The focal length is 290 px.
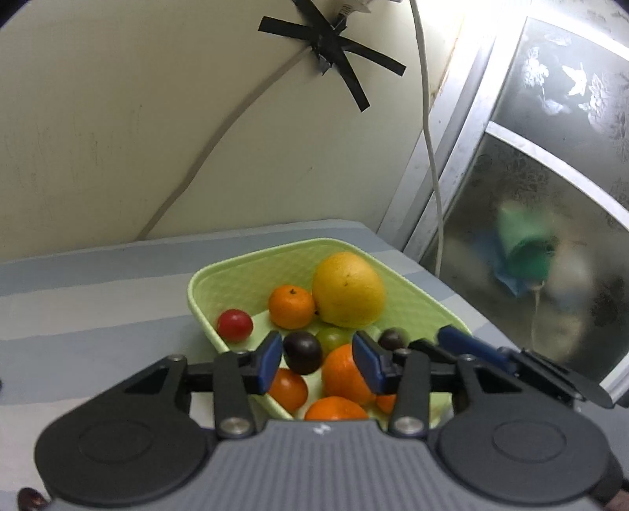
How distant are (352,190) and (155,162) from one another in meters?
0.294

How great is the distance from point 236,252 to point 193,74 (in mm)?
197

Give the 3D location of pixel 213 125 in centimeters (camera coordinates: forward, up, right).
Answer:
(26.3, 15.0, -11.3)

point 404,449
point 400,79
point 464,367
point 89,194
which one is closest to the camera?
point 404,449

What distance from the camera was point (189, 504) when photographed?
0.034 metres

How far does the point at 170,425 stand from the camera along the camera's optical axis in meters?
0.053

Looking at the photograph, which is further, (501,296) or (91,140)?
(501,296)

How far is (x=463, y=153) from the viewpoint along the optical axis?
431mm

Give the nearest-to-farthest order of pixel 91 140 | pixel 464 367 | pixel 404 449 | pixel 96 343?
pixel 404 449, pixel 464 367, pixel 96 343, pixel 91 140

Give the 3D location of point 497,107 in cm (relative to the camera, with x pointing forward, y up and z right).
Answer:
(37.0, 27.2, 29.4)

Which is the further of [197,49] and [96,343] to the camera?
[197,49]

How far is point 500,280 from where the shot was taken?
44.1 centimetres

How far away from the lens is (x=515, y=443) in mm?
45

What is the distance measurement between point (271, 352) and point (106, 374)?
0.423 ft

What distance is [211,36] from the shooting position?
0.647 ft

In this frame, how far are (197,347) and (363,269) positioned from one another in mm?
137

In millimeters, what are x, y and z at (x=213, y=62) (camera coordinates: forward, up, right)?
(218, 202, -105)

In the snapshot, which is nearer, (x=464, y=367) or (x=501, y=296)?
(x=464, y=367)

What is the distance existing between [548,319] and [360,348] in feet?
1.447

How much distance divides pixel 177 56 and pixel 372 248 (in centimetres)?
34.2

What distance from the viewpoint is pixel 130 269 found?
0.237 metres

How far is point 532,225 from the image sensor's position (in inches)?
14.87

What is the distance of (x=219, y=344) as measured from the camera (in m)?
0.140
